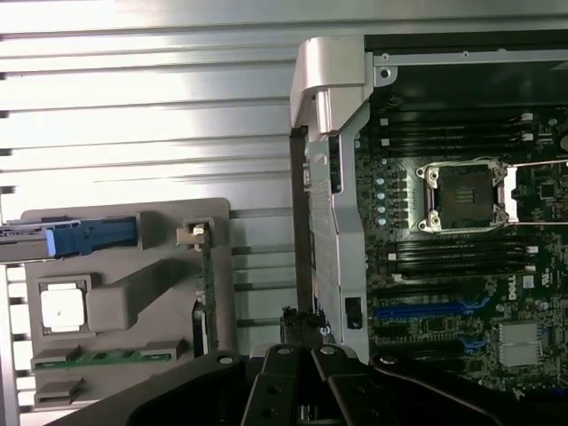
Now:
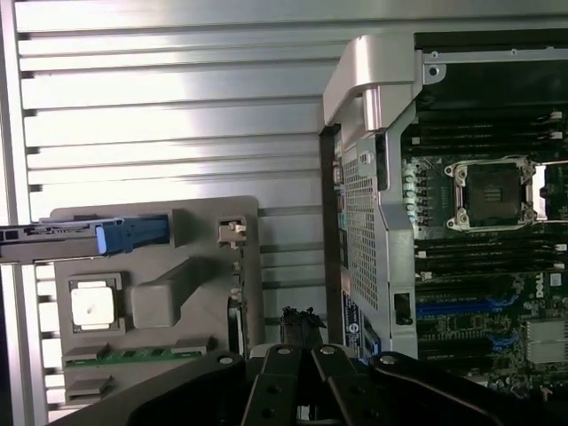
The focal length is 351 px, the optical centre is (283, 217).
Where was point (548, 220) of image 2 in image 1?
[519, 222]
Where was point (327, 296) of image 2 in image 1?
[298, 299]
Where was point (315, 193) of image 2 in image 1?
[287, 195]
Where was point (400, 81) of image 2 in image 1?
[350, 83]
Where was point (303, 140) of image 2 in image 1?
[274, 142]
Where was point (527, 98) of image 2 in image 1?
[497, 100]
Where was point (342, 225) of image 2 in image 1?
[311, 227]
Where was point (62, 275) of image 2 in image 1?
[32, 277]
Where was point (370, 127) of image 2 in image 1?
[322, 129]
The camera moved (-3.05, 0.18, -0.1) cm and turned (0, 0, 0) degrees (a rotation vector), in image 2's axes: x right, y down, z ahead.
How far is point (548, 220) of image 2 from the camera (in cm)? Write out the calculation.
Match in image 1: (519, 222)
Lens distortion: small
Without the rotation = (519, 222) rotated by (0, 0, 0) degrees = (519, 222)
Parallax in x = 519 - 548 = -29 px
Pixels from centre = 519 - 283 = 236 px
Depth = (focal length * move right - pixels from centre * move ahead) / parallax = (351 * (-3.05) - 236 * (-0.1)) / (-29) = (-1070.55 - (-23.6)) / (-29) = -1046.95 / (-29) = 36.1 cm
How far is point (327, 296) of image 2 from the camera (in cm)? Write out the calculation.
Match in image 1: (298, 299)
Lens distortion: small
Without the rotation = (298, 299) rotated by (0, 0, 0) degrees = (298, 299)
Parallax in x = 298 - 327 = -29 px
Pixels from centre = 298 - 283 = 15 px
Depth = (focal length * move right - pixels from centre * move ahead) / parallax = (351 * (-3.05) - 15 * (-0.1)) / (-29) = (-1070.55 - (-1.5)) / (-29) = -1069.05 / (-29) = 36.9 cm
